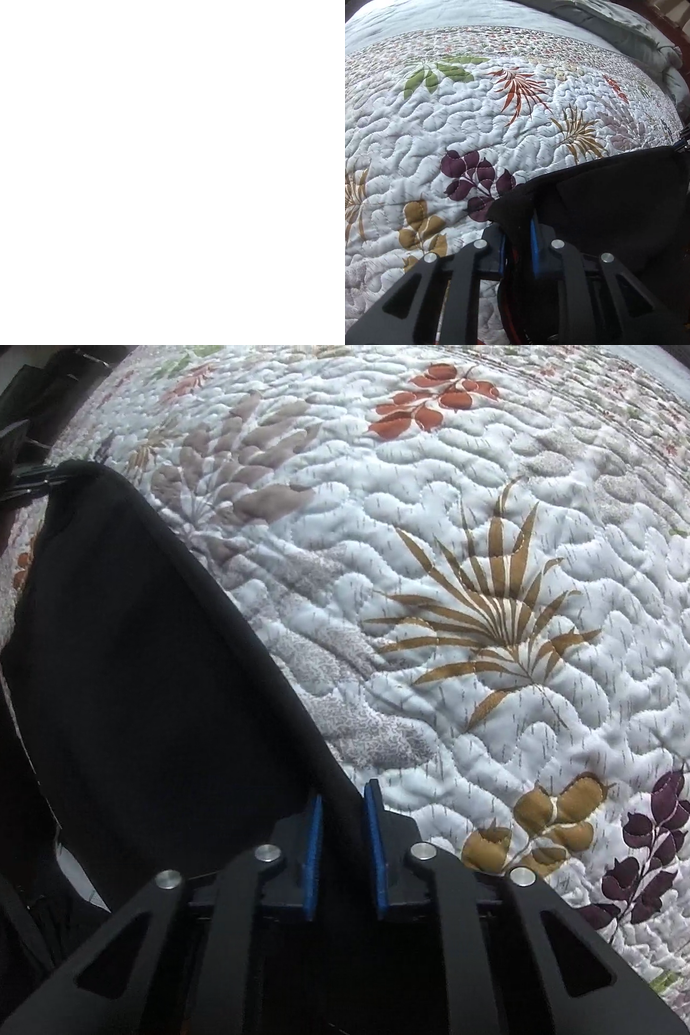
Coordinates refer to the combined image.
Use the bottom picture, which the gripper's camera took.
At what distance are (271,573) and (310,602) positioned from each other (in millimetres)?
29

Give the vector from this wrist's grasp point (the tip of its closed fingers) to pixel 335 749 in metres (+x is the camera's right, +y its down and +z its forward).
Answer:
(-0.005, -0.017, 0.015)

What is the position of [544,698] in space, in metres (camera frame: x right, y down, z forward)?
(0.081, 0.003, 0.114)

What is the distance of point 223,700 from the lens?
0.497ft

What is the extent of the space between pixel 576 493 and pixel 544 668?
94 mm

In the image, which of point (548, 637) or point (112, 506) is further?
point (112, 506)

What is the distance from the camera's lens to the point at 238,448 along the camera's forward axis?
167mm

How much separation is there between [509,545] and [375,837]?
0.127 m

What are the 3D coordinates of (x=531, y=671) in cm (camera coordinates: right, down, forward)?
(7.5, -0.8, 11.6)

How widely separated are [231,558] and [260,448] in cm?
8.3

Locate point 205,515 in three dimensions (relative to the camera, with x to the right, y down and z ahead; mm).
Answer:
(-87, -111, 171)

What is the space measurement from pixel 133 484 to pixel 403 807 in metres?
0.332

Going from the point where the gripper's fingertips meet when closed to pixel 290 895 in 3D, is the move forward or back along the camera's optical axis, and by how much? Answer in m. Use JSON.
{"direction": "back", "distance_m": 0.066}

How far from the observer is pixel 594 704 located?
10.7cm

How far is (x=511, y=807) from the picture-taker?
0.117 m

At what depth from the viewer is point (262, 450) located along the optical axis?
0.160 metres

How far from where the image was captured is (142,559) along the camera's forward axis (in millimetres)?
176

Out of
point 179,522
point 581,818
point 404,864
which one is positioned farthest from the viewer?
point 179,522

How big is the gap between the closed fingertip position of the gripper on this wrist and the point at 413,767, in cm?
3.1

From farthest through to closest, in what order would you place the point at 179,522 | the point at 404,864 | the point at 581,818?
the point at 179,522, the point at 581,818, the point at 404,864

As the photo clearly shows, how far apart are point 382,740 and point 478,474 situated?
0.136m

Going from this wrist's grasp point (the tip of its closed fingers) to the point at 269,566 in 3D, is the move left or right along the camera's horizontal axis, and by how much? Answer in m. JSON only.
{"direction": "left", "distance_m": 0.039}

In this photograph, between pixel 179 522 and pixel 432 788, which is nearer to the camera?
pixel 432 788

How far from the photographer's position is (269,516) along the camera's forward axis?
0.155m

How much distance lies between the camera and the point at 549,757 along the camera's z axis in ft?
0.372

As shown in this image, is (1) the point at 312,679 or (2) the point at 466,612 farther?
(1) the point at 312,679

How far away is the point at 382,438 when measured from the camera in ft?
0.455
